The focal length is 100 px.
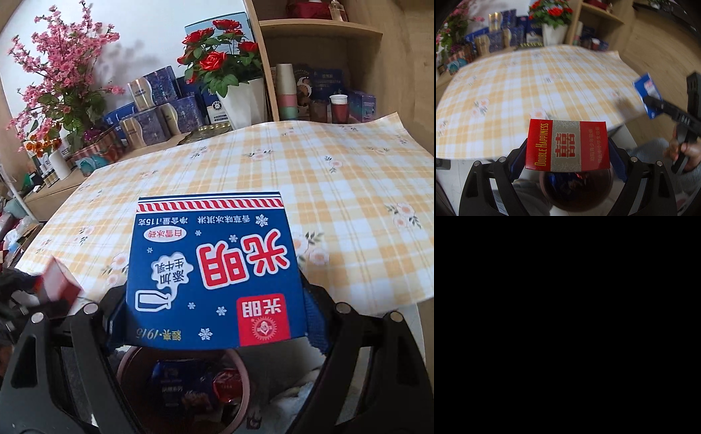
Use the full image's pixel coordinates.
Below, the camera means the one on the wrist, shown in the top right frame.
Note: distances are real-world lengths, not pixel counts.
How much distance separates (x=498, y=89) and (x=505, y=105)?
82mm

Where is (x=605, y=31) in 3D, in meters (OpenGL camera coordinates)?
(0.362, 0.746, -0.702)

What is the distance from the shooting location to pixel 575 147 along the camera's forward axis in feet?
0.311

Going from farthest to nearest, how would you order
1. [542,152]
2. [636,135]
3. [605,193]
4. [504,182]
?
[636,135] > [605,193] > [542,152] > [504,182]

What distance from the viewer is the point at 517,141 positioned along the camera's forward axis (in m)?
0.178

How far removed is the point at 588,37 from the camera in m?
0.806

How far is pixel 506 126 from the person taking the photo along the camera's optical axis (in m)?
0.191

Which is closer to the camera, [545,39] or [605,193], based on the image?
[605,193]

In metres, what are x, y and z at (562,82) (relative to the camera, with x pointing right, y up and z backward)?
(-0.019, 0.090, -0.322)

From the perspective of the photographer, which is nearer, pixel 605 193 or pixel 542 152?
pixel 542 152

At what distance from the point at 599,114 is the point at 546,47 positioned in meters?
0.535

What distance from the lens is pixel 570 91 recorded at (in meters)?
0.301

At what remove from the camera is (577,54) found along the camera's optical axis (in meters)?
0.545

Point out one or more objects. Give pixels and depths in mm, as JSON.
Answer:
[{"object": "blue carton", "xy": [647, 94], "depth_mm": 136}, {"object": "red Double Happiness cigarette pack", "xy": [566, 145], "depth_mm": 95}, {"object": "brown round bin", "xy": [577, 189], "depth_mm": 342}]

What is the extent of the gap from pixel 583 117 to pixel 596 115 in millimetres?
40

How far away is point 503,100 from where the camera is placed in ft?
0.765

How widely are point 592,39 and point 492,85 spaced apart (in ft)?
2.515

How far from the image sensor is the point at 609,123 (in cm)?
25.0
